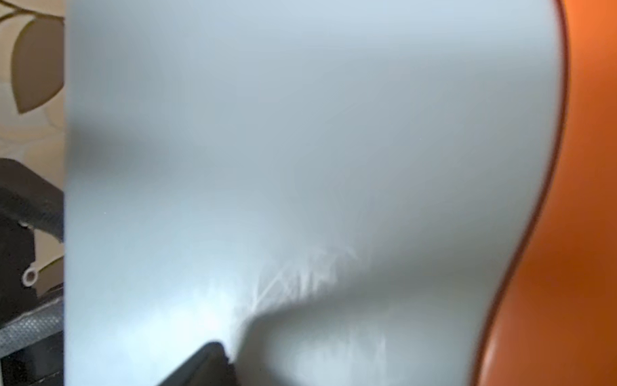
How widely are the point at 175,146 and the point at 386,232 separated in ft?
0.180

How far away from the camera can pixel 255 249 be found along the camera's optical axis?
0.104 metres

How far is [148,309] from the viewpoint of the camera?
0.129 m

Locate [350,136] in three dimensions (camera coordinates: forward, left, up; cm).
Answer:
(8.4, -0.8, 1.0)

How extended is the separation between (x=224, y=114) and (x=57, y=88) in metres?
0.653

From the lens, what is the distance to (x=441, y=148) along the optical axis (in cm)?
7.3

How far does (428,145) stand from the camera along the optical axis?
2.94 inches

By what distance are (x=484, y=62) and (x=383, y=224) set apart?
33 millimetres

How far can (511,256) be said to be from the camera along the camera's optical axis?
0.232 ft

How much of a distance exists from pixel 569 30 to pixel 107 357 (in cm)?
13.3

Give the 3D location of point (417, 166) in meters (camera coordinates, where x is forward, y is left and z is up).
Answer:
(0.077, -0.019, 0.004)

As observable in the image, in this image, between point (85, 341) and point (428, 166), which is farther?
point (85, 341)

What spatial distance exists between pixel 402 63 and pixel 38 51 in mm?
681

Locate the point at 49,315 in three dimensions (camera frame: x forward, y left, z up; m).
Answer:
(0.205, 0.086, -0.038)

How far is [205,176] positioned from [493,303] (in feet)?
0.217

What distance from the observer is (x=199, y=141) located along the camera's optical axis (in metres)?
0.109

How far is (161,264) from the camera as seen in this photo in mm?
124

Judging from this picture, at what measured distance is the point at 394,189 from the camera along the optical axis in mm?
80

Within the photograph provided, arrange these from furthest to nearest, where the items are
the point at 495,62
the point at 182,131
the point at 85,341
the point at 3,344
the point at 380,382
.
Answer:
the point at 3,344 > the point at 85,341 > the point at 182,131 > the point at 380,382 > the point at 495,62

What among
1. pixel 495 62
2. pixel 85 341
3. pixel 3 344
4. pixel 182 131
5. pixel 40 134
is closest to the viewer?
pixel 495 62

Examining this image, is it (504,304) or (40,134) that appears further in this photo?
(40,134)

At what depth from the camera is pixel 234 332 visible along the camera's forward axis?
0.367ft

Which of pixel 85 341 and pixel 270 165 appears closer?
pixel 270 165
